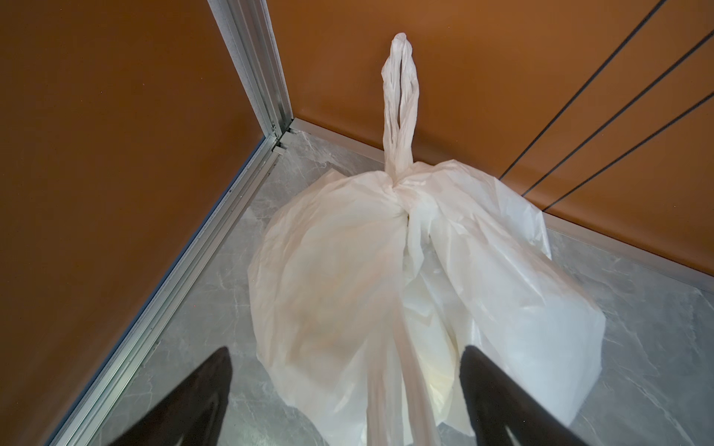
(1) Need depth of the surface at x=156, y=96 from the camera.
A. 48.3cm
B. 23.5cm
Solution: B
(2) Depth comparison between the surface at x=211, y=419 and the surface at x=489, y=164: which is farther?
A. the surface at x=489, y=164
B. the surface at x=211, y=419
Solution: A
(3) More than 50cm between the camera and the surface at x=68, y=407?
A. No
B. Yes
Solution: A
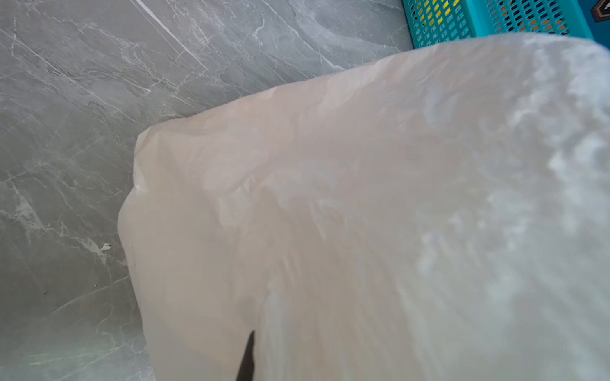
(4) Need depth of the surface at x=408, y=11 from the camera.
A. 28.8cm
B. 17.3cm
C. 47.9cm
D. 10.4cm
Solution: C
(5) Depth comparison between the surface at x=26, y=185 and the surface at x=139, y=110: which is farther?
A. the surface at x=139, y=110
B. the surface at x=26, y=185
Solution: A
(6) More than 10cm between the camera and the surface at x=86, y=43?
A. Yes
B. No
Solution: A
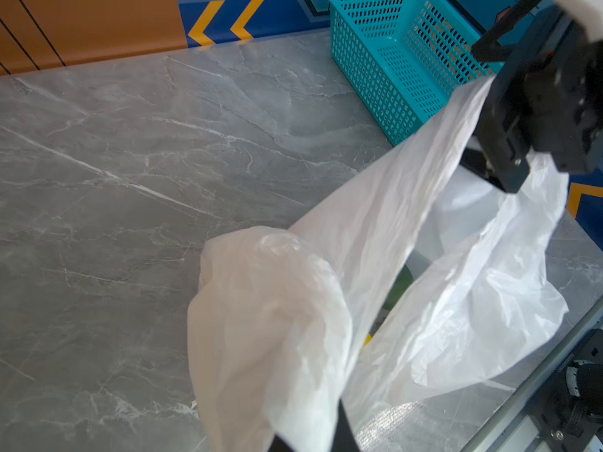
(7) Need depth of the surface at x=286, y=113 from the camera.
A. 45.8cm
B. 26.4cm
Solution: A
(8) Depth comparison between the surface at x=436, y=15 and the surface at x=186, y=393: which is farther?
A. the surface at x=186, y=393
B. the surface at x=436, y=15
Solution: B
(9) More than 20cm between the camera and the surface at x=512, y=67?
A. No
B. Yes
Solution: A
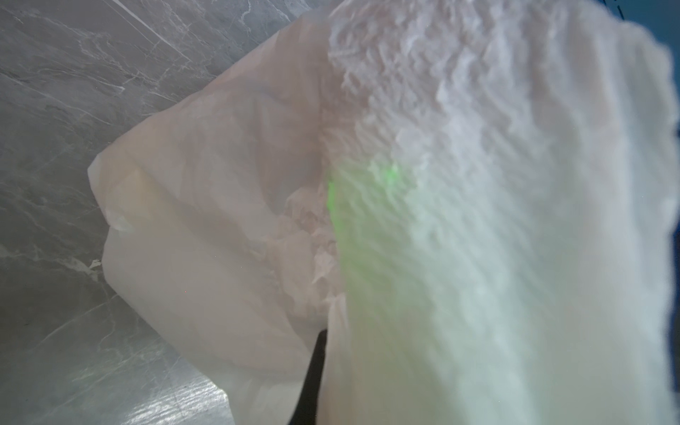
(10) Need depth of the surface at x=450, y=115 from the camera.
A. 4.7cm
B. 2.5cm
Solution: A
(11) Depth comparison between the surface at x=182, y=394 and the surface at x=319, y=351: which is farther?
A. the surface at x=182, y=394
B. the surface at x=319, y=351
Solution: A
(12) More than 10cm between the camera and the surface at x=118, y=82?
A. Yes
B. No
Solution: A
